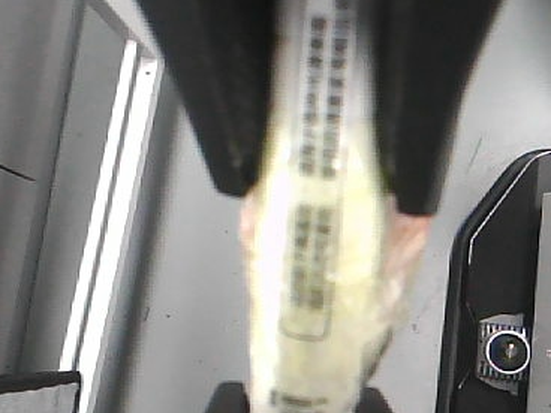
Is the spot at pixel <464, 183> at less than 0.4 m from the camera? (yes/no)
no
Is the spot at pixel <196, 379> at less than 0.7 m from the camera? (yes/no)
no
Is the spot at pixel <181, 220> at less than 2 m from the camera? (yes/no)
yes
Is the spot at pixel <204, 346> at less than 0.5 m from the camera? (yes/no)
no
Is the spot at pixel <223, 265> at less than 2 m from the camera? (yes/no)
yes
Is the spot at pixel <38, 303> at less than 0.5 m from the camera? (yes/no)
no
